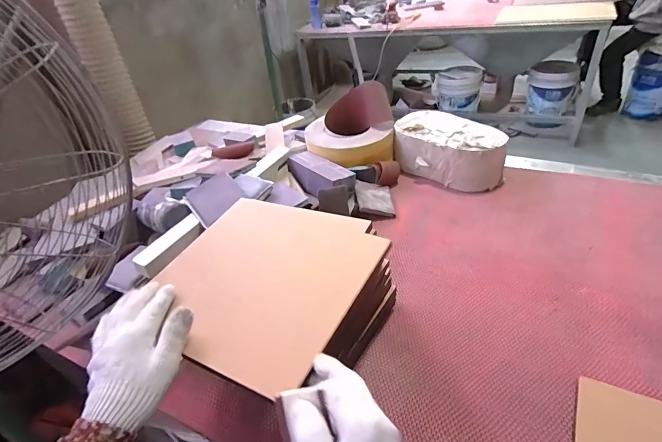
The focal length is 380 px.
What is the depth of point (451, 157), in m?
0.941
